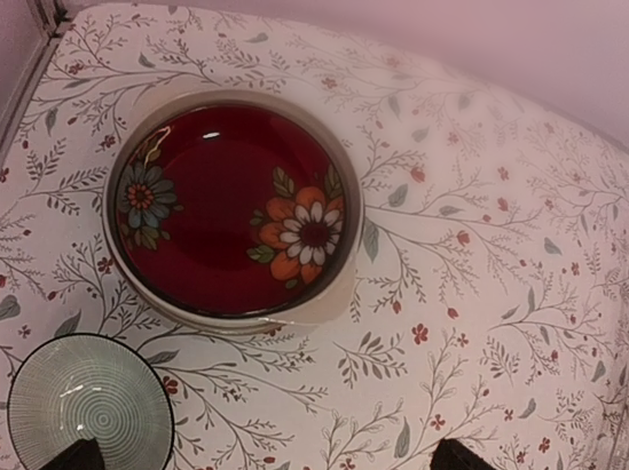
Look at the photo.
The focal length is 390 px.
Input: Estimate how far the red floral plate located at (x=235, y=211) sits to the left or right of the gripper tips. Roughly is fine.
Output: Left: 22 mm.
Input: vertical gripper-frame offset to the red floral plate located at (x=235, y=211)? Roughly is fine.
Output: Up: 8 mm.
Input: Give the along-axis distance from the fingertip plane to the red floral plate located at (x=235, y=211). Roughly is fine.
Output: Approx. 196 mm.
